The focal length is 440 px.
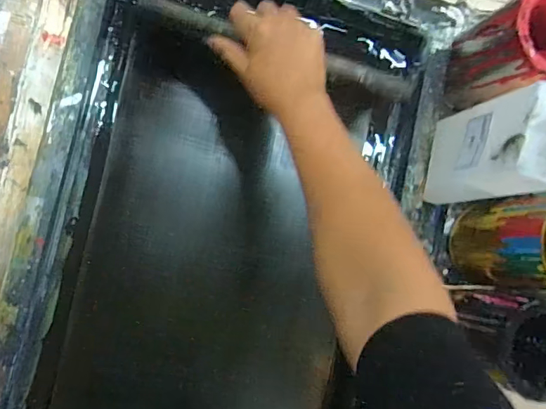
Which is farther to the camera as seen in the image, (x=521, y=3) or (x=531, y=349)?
(x=521, y=3)

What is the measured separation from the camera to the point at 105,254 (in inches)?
19.17

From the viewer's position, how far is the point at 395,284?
33.5 centimetres

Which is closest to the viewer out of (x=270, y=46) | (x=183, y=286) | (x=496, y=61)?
(x=270, y=46)

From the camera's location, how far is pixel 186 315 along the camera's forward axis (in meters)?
0.527

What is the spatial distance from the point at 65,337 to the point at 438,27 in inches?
23.58

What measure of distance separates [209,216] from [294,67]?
7.73 inches

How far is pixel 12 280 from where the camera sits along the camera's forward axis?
41.0 cm

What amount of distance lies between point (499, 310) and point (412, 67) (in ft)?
1.051

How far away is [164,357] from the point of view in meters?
0.503

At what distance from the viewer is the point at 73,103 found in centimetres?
46.3

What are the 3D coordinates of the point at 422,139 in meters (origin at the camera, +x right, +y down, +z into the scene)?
(0.180, -0.076, 0.597)

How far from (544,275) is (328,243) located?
0.269m

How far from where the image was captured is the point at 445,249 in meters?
0.641

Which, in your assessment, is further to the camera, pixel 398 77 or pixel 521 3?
pixel 398 77

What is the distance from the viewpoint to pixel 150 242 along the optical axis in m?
0.516

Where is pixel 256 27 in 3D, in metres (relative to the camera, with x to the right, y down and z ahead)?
(-0.022, -0.181, 0.482)

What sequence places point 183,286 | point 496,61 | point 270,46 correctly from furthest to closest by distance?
point 496,61
point 183,286
point 270,46

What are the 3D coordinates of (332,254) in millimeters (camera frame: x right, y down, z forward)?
(48, 45, 384)

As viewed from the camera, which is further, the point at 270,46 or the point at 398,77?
the point at 398,77

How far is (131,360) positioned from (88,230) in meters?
0.161

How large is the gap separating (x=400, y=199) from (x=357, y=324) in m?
0.274

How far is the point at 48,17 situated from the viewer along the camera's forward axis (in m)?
0.524
